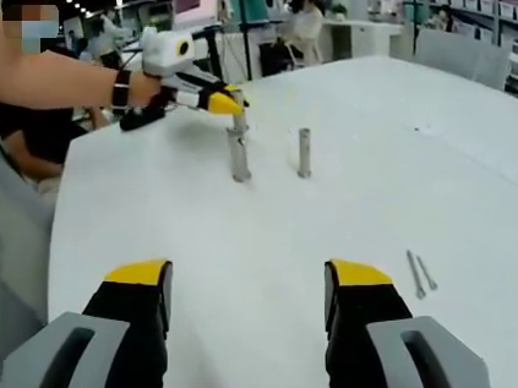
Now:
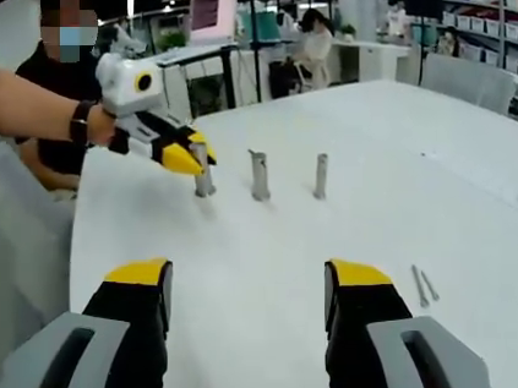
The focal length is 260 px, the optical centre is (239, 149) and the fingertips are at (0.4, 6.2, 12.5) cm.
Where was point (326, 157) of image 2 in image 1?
[308, 132]
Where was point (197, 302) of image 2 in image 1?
[194, 290]
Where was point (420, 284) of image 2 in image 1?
[416, 271]
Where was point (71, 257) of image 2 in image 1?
[51, 248]
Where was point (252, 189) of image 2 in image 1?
[232, 169]
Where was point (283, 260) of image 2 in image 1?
[266, 244]
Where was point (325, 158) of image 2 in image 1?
[307, 133]
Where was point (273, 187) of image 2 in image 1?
[257, 167]
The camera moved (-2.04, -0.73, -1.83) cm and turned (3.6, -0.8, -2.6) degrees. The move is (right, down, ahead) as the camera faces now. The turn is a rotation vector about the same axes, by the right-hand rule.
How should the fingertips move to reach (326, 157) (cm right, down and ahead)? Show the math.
Match in image 1: (308, 132)
Lens distortion: too large to triangulate
Estimated depth ≈ 31.3 cm
Right of the camera ≈ 10.8 cm
Down from the camera ≈ 1.0 cm
Offset = (right, down, depth) - fingertips = (10.8, 1.0, 31.3) - (0.4, 6.2, 12.5) = (10.4, -5.2, 18.8) cm
Between the fingers? no
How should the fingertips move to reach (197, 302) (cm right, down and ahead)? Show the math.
Match in image 1: (194, 290)
Lens distortion: too large to triangulate
Estimated depth ≈ 20.8 cm
Right of the camera ≈ -3.9 cm
Down from the camera ≈ 14.3 cm
Offset = (right, down, depth) - fingertips = (-3.9, 14.3, 20.8) - (0.4, 6.2, 12.5) = (-4.3, 8.1, 8.3) cm
Between the fingers? no
